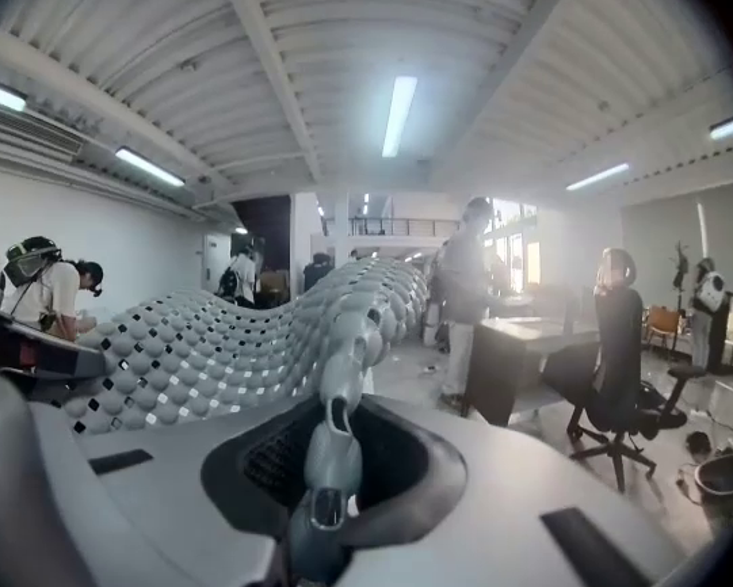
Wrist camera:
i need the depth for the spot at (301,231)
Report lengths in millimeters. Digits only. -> 3749
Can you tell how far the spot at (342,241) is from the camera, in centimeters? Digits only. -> 329.1
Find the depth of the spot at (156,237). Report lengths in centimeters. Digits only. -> 262.1
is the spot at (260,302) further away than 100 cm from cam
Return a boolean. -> True
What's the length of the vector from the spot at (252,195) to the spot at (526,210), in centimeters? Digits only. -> 702.7
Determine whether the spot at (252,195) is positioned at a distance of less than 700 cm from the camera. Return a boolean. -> True
